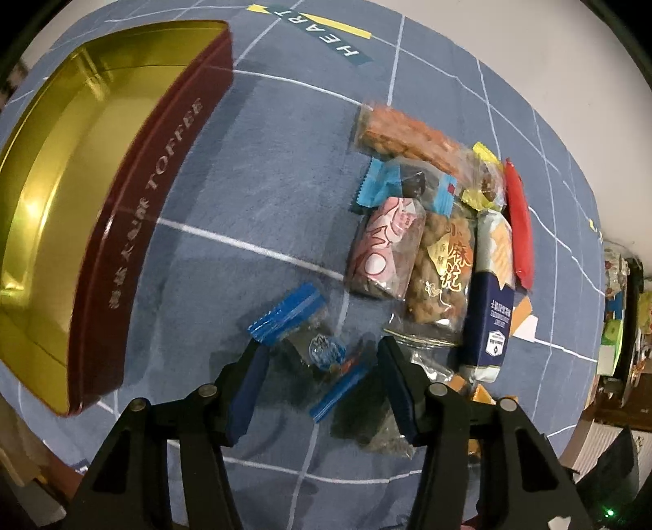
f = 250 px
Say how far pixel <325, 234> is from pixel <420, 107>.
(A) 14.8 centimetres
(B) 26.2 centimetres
A
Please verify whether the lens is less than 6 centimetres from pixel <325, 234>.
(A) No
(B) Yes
A
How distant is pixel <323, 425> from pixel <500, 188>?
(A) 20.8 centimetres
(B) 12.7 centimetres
A
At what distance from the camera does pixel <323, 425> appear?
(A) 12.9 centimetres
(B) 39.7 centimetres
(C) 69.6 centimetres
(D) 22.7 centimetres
A
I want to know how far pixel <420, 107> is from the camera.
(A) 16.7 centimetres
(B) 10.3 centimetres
A
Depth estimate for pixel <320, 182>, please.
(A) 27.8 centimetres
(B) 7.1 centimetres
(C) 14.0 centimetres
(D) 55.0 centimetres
C
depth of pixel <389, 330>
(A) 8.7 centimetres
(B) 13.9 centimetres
B
